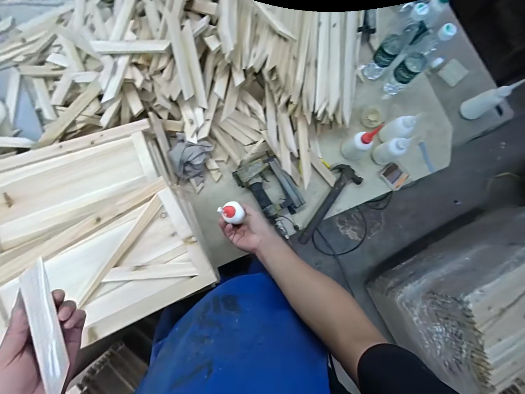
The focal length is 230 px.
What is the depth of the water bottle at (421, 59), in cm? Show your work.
Edges: (384, 90), (456, 25)
Actual span ~ 27.6 cm
Span in pixels = sqrt((456 - 384)**2 + (90 - 25)**2) = 97 px
Depth = focal length * actual span / span in pixels = 230 * 27.6 / 97 = 65.4 cm
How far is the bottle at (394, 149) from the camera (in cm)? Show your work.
Edges: (371, 158), (411, 139)
Actual span ~ 13.0 cm
Span in pixels = sqrt((411 - 371)**2 + (158 - 139)**2) = 44 px
Depth = focal length * actual span / span in pixels = 230 * 13.0 / 44 = 68.0 cm
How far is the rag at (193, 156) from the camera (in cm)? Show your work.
Edges: (201, 140), (188, 180)
Actual span ~ 12.1 cm
Span in pixels = sqrt((201 - 188)**2 + (180 - 140)**2) = 42 px
Depth = focal length * actual span / span in pixels = 230 * 12.1 / 42 = 66.3 cm
